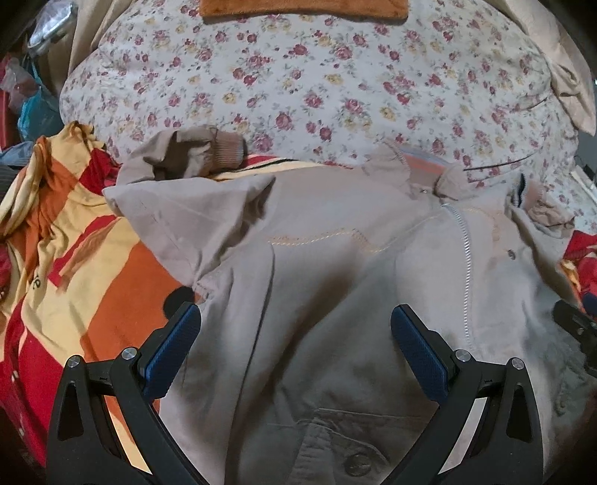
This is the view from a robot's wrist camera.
In this image, is the point at (127,95) over 600 millimeters away from the camera? (Y/N)
=> N
Determine whether the point at (101,275) is located at a distance greater than 100 millimeters from the camera. (Y/N)
=> Y
the point at (434,216) further than 300 millimeters from cam
(Y/N)
=> N
Which is farther out, the point at (109,166) or the point at (124,169)?
=> point at (109,166)
Tell me how much more distant the point at (111,227) is than the point at (265,260). Report lengths in millimetres.
=> 59
